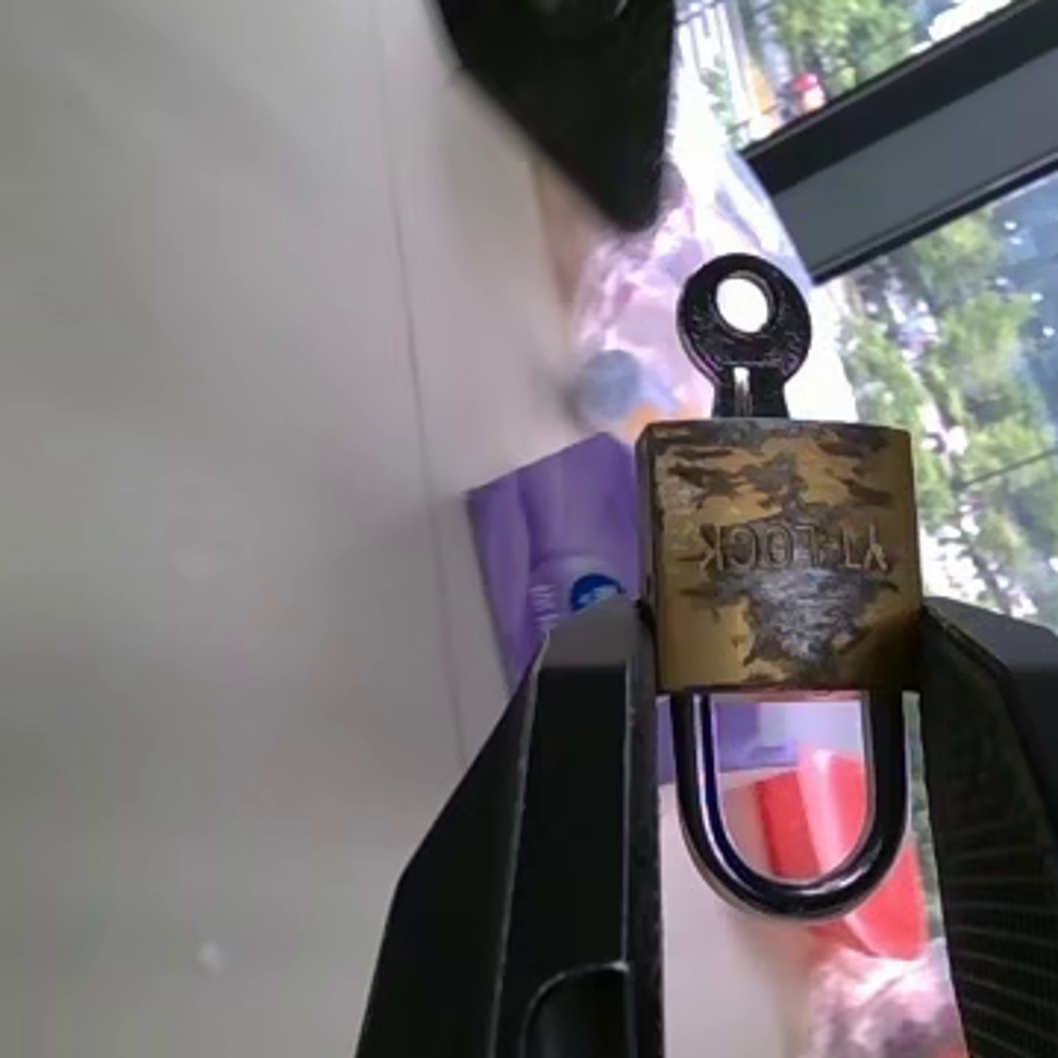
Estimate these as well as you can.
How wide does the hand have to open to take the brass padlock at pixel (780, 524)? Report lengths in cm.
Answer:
2.3 centimetres
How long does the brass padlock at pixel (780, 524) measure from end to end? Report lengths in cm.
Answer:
I'd guess 6.7 centimetres.
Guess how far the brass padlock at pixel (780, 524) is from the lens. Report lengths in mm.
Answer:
Close to 100 millimetres.
